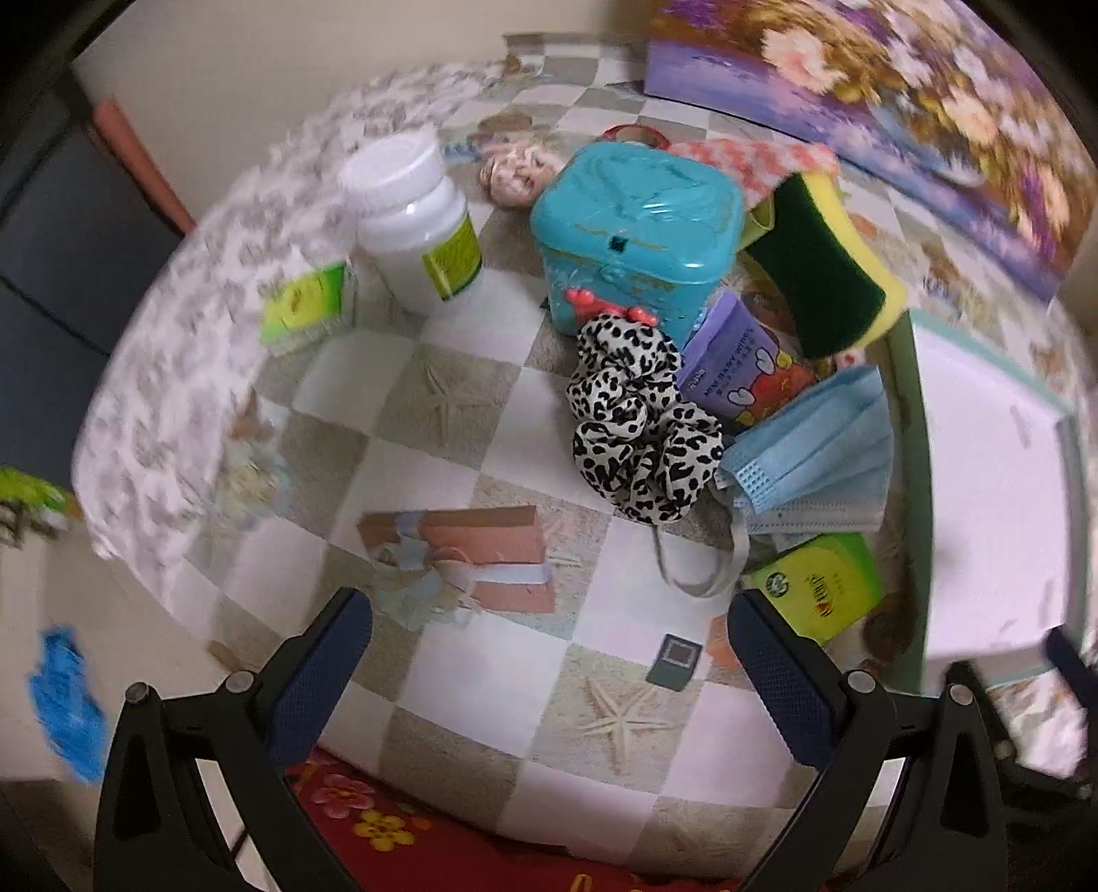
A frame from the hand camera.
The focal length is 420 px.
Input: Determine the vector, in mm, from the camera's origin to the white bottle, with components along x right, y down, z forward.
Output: (-64, -119, 177)
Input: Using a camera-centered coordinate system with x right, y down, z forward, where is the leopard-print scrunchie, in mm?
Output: (44, -11, 186)
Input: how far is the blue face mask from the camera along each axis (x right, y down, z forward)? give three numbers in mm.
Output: (121, -4, 161)
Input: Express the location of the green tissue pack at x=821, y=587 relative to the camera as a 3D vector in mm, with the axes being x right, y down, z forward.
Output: (130, 55, 163)
